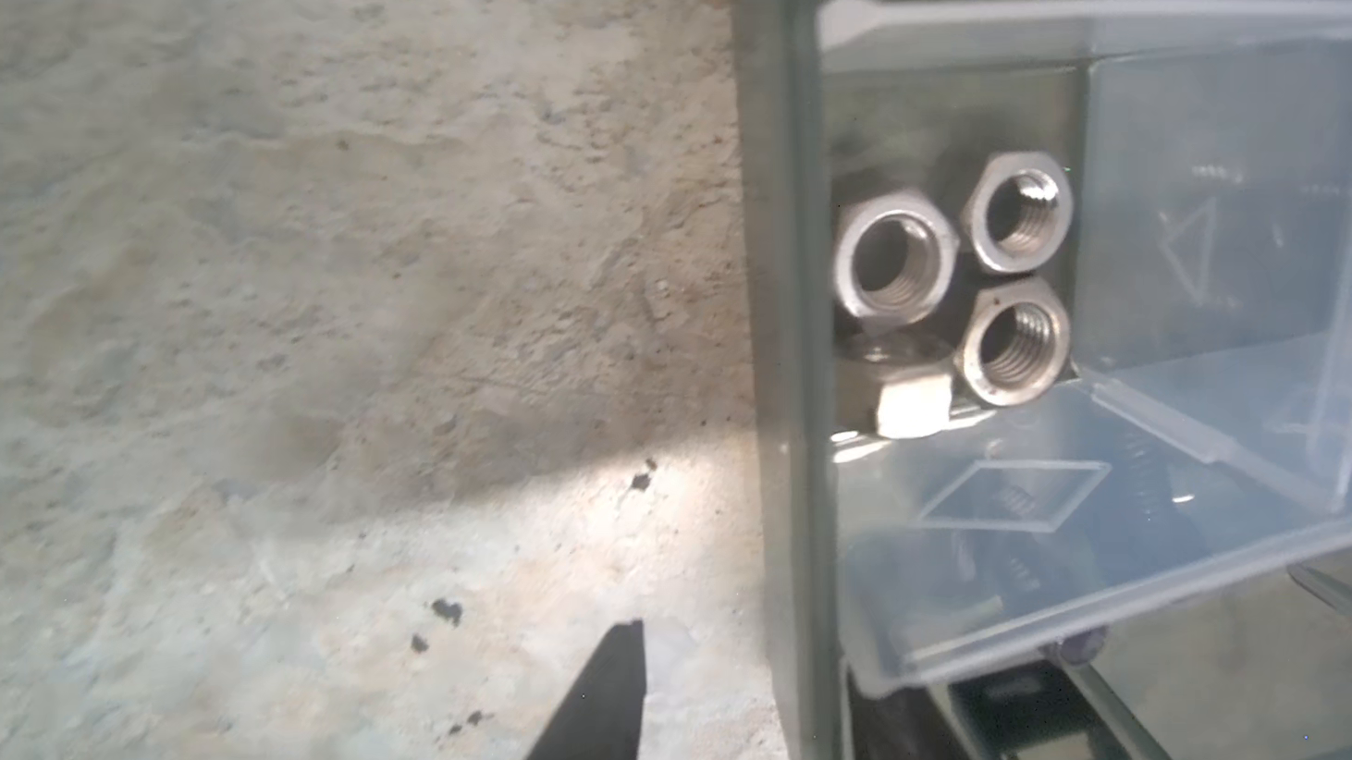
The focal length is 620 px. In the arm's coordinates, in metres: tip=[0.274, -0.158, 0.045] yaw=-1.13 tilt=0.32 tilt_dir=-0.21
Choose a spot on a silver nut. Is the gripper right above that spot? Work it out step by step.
Silver nut: at (1010, 361)
Going straight down, the gripper lands at: (699, 509)
Error right in the image ≈ 0.065 m
Error up in the image ≈ 0.029 m
Image right, in the arm's axes = (cos(yaw), sin(yaw)) = (cos(-1.13), sin(-1.13)) = (0.427, -0.904)
Image up, in the arm's axes = (-sin(yaw), cos(yaw)) = (0.904, 0.427)
Move = error right × image right + error up × image up = 0.065 × (0.427, -0.904) + 0.029 × (0.904, 0.427) = (0.054, -0.046) m
Goal = tip + move = (0.274, -0.158) + (0.054, -0.046) = (0.328, -0.204) m
Length of the move = √(0.054² + (-0.046)²) = 0.071 m
Lined up (within 0.02 m)? 0.071 ≥ 0.02, so no
